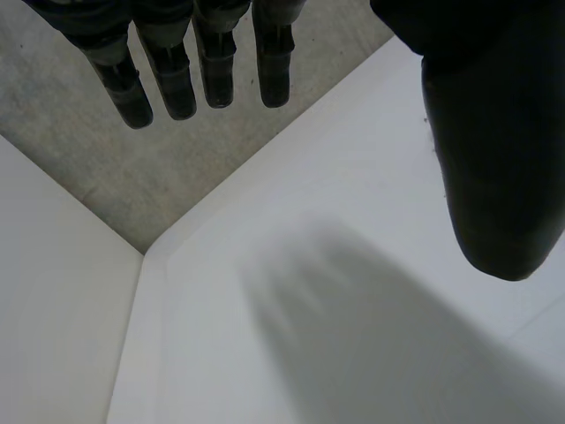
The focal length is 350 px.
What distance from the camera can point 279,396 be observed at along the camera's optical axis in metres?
0.209

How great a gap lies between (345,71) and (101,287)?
539mm

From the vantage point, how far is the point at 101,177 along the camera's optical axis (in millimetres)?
592

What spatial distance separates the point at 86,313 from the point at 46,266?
0.236ft

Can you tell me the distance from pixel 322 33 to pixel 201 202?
14.50 inches

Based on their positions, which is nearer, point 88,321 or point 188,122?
point 88,321

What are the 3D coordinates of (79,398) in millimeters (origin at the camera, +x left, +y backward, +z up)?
(181, -306, -164)

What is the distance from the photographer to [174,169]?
61.8 centimetres

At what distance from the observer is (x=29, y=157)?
1.813 ft

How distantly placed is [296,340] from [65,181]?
52.8 centimetres

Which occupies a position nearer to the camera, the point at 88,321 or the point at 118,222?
the point at 88,321

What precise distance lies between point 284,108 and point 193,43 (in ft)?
0.606

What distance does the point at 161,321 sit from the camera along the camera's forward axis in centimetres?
38.3

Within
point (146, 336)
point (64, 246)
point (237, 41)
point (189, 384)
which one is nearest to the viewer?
point (189, 384)

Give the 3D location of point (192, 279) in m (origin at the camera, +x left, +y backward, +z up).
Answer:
(0.107, -0.408, -0.076)

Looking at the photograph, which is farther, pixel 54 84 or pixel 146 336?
pixel 54 84

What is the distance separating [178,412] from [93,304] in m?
0.222

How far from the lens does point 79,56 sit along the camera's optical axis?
1.722 ft

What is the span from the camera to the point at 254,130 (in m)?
0.631

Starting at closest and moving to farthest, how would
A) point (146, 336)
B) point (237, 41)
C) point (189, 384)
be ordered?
point (189, 384) → point (146, 336) → point (237, 41)

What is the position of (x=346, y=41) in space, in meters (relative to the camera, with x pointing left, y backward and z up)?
(-0.114, -0.622, 0.314)

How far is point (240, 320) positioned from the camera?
0.290 meters

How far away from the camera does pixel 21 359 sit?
0.290m
